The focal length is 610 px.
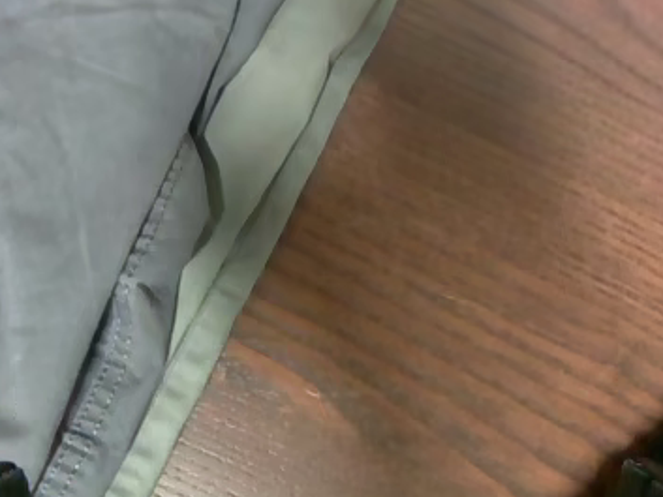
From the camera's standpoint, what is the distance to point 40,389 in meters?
0.204

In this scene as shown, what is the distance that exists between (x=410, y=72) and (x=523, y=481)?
0.182 m

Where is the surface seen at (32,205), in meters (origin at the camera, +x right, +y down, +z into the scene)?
(-0.107, -0.015, 0.216)

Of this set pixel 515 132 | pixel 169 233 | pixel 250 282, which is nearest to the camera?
pixel 169 233

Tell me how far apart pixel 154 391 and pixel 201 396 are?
0.063 feet

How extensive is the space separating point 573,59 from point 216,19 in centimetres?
16.5

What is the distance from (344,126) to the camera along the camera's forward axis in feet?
0.881

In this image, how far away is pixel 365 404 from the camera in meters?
0.245

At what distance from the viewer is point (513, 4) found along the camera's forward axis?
29.1 cm

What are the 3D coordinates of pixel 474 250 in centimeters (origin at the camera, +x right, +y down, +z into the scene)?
(6.1, 0.1, 26.4)

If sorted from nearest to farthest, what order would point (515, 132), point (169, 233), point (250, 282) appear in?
point (169, 233)
point (250, 282)
point (515, 132)

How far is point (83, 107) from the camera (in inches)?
8.85

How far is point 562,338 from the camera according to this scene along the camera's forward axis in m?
0.261

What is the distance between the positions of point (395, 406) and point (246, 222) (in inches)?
3.77

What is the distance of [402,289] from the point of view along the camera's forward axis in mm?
257

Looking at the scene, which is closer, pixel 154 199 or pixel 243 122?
pixel 154 199

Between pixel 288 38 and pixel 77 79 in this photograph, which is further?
pixel 288 38

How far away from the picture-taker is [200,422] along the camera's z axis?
23.6 centimetres

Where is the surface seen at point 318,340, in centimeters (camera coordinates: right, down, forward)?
(-0.5, 3.8, 24.8)

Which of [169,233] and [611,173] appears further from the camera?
[611,173]

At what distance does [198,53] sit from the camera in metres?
0.235

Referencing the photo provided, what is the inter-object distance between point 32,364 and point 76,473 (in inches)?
1.68

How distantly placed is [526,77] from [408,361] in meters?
0.141
